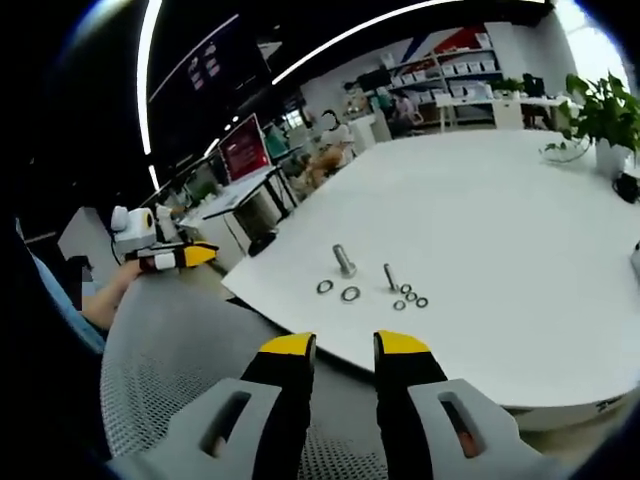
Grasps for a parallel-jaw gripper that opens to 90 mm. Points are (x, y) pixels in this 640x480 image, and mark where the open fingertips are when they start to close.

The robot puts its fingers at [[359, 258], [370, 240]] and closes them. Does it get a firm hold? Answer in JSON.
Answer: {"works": false, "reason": "misses"}

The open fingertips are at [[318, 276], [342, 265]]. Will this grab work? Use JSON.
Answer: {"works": false, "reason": "slips"}

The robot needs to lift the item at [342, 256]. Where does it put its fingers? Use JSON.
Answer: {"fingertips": [[329, 264], [357, 253]]}

